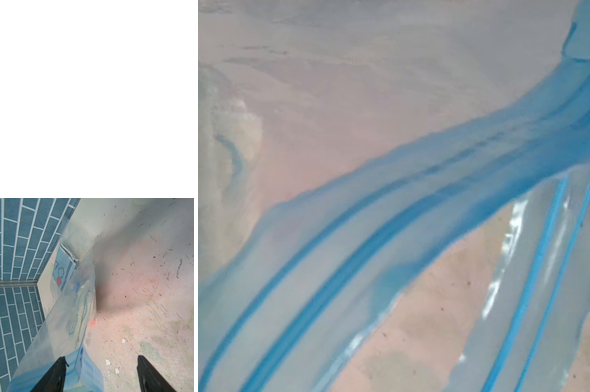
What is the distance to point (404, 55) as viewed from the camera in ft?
1.271

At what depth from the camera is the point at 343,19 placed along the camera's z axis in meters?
0.380

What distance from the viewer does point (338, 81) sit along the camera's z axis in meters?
0.361

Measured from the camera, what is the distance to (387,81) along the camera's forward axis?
0.375 meters

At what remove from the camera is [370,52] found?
37.8 centimetres
